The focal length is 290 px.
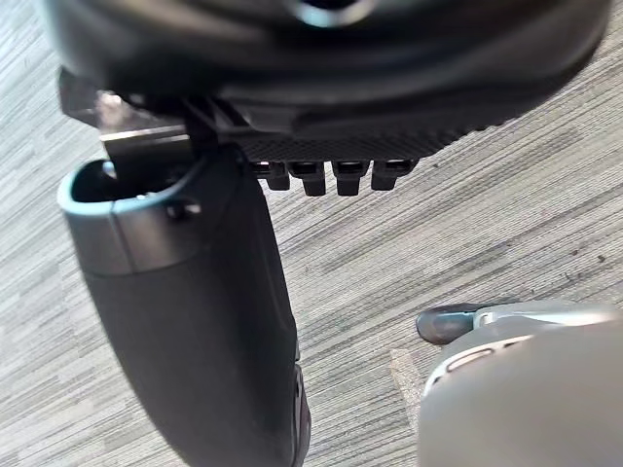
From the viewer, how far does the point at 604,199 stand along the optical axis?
1.689 ft

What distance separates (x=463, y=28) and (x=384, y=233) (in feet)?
1.903

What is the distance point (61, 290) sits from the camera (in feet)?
2.820

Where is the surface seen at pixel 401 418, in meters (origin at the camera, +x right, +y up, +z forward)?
(0.161, -0.349, 0.565)

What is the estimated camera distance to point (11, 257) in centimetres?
95.0

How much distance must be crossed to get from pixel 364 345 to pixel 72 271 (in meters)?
0.866

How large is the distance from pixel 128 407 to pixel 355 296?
0.650 m

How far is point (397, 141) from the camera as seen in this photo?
0.227 ft

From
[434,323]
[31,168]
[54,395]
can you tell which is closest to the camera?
[434,323]

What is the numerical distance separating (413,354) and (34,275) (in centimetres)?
112.7

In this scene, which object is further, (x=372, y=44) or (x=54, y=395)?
(x=54, y=395)

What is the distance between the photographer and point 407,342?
577 mm

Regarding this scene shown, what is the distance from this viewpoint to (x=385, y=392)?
1.896ft

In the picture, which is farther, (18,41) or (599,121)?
(18,41)

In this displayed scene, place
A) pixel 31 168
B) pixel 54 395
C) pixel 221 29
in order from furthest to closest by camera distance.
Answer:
1. pixel 31 168
2. pixel 54 395
3. pixel 221 29

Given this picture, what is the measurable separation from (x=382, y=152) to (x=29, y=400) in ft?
4.116

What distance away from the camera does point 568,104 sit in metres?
0.546

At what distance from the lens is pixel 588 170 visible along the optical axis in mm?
526

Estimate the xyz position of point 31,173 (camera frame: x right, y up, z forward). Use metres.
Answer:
(-0.979, 0.220, 0.986)

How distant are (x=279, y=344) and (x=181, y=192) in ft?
0.134

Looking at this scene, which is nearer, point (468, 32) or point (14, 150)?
point (468, 32)

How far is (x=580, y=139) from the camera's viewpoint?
534mm

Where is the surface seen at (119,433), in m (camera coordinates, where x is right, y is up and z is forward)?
(-0.503, -0.496, 0.735)
